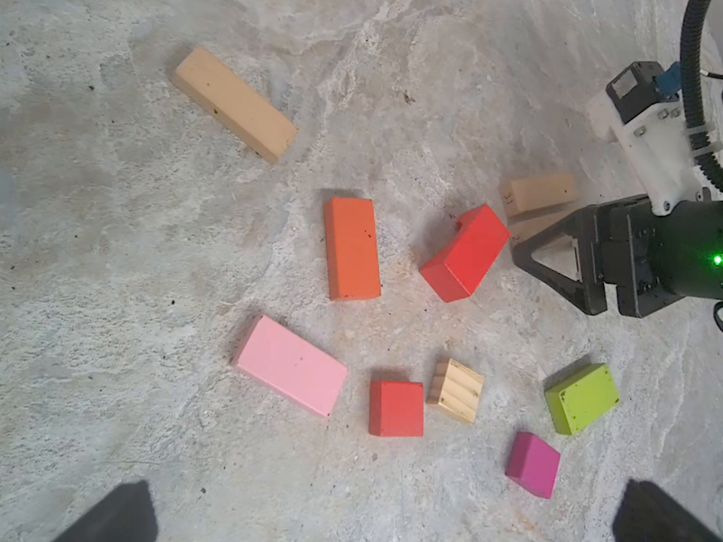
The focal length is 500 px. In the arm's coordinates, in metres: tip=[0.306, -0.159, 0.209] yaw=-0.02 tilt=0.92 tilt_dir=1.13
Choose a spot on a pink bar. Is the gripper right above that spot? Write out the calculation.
Pink bar: pixel (278, 357)
Going straight down, the gripper lands at: (193, 453)
Error right in the image ≈ 0.036 m
Error up in the image ≈ 0.046 m
Image right, in the arm's axes = (cos(yaw), sin(yaw)) = (cos(-0.02), sin(-0.02)) = (1.000, -0.020)
Image up, in the arm's axes = (-sin(yaw), cos(yaw)) = (0.020, 1.000)
Move = error right × image right + error up × image up = 0.036 × (1.000, -0.020) + 0.046 × (0.020, 1.000) = (0.037, 0.045) m
Target = tip + move = (0.306, -0.159) + (0.037, 0.045) = (0.343, -0.114) m
Distance to move = √(0.037² + 0.045²) = 0.058 m
Lined up (within 0.02 m)? 0.058 ≥ 0.02, so no
